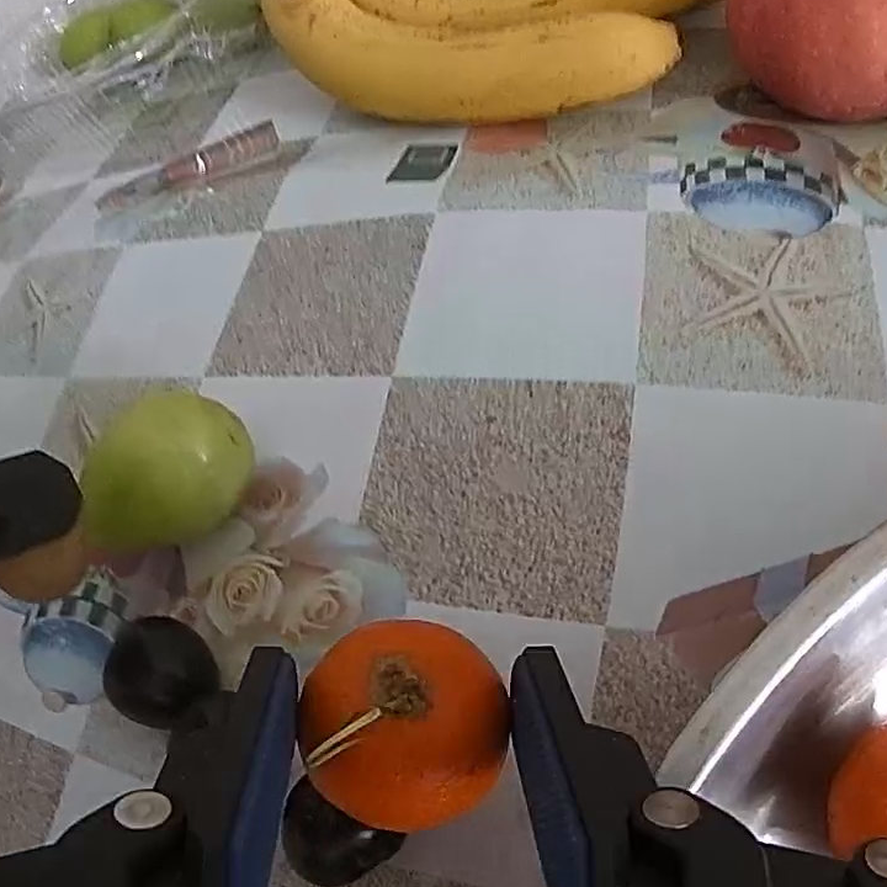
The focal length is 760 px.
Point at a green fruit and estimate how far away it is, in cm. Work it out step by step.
Location: (169, 465)
Opposite edges: (166, 391), (166, 543)
Size in pixels = 543 − 391 = 152 px
Physical size ≈ 4.0 cm
Depth = focal length × physical size / size in pixels = 760 × 4.0 / 152 = 20.0 cm
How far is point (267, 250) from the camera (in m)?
0.256
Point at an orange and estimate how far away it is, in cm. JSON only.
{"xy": [402, 715], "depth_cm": 11.0}
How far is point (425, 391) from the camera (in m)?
0.205
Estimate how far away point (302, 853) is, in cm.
14.2
